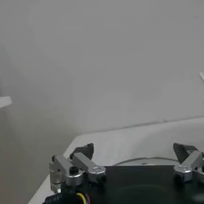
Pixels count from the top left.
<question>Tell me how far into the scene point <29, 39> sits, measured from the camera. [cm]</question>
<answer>That's 71.7 centimeters.</answer>
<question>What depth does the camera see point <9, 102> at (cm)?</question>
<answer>50.4 centimeters from the camera.</answer>
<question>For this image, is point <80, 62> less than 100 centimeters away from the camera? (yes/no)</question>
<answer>Yes</answer>
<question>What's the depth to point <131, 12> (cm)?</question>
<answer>62.5 centimeters, roughly.</answer>
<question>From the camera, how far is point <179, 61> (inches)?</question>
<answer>I'd estimate 24.8 inches.</answer>
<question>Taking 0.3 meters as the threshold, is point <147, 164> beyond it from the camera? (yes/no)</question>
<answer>Yes</answer>
